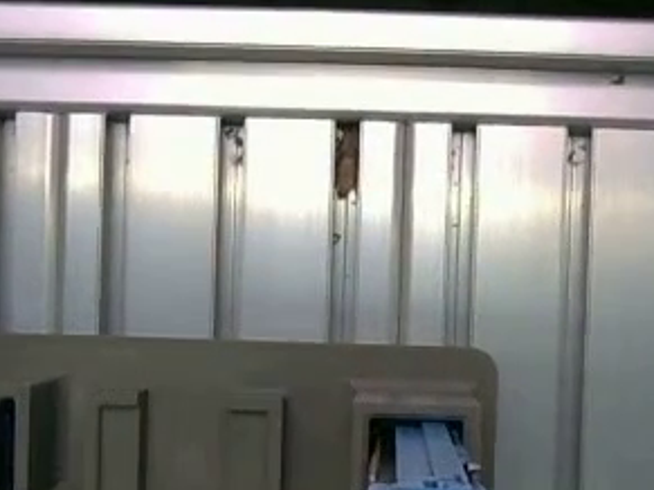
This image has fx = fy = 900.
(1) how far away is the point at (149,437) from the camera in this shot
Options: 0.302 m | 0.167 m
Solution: 0.302 m
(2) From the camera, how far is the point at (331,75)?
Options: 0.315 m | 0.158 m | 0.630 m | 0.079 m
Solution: 0.315 m
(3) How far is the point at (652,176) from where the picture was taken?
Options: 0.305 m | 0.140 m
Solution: 0.305 m
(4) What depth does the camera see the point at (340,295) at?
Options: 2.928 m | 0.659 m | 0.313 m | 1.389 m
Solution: 0.313 m
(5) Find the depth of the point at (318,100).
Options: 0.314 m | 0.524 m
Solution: 0.314 m
